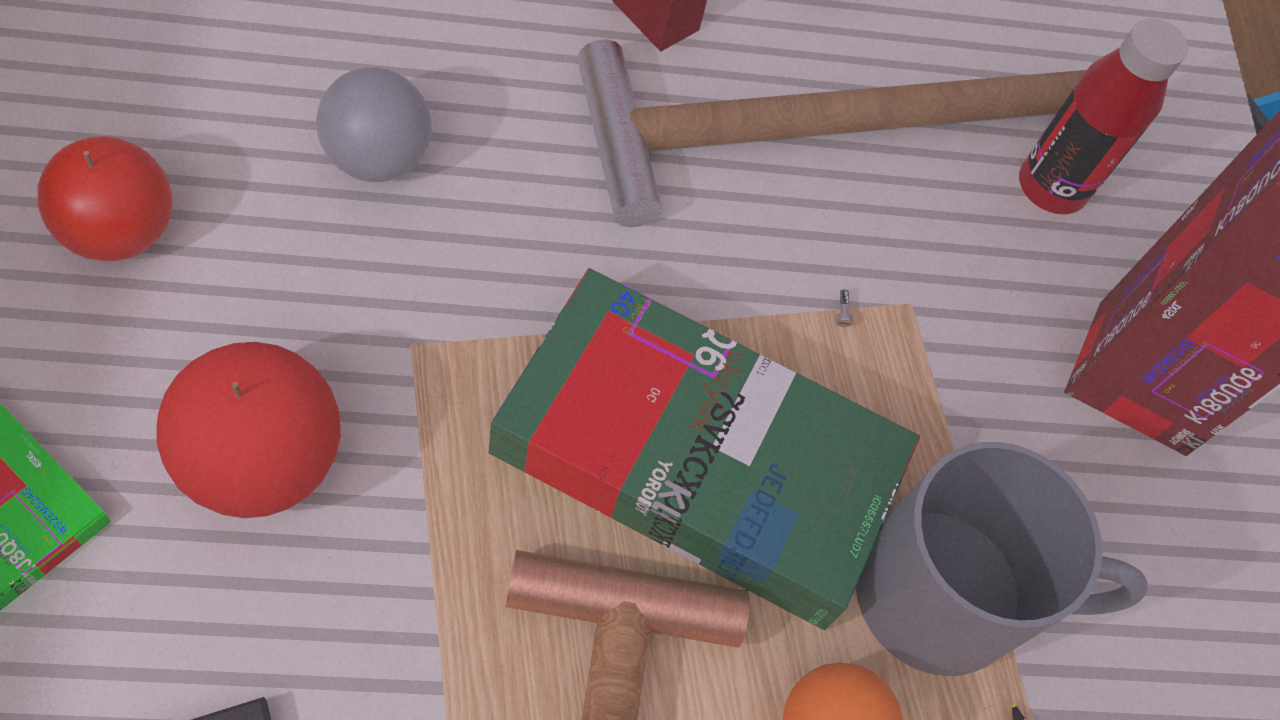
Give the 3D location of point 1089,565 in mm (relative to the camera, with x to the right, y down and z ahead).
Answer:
(195, 89, 550)

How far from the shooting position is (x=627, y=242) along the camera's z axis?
2.274 ft

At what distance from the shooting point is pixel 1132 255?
28.98 inches

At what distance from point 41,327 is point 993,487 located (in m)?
0.470

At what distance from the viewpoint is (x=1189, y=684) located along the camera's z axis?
24.48 inches

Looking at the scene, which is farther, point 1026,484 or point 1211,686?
point 1211,686

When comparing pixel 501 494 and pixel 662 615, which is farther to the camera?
pixel 501 494

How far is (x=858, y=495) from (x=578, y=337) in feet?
0.507

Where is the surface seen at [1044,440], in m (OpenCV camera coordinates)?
(0.215, 0.043, 0.673)

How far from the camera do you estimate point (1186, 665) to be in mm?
626

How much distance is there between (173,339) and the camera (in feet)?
2.071

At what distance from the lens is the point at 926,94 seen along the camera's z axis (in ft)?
2.417

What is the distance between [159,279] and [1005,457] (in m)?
0.425

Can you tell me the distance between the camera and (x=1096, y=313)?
711 mm

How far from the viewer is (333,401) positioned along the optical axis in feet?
1.892

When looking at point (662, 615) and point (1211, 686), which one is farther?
point (1211, 686)

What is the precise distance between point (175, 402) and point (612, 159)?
0.266 meters
